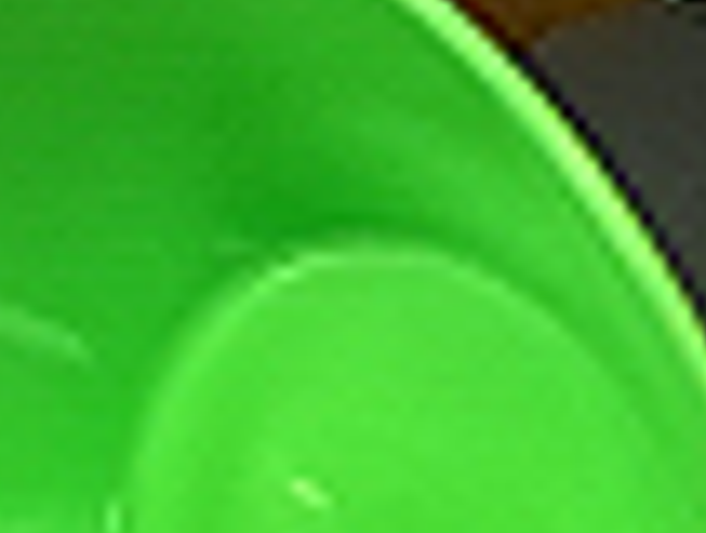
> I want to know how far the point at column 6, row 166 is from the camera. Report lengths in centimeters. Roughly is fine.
18
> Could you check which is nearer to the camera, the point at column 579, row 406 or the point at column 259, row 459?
point at column 579, row 406
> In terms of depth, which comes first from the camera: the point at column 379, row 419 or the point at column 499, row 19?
point at column 379, row 419
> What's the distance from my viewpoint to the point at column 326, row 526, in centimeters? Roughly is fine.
17
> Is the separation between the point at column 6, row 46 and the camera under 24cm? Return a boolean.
true
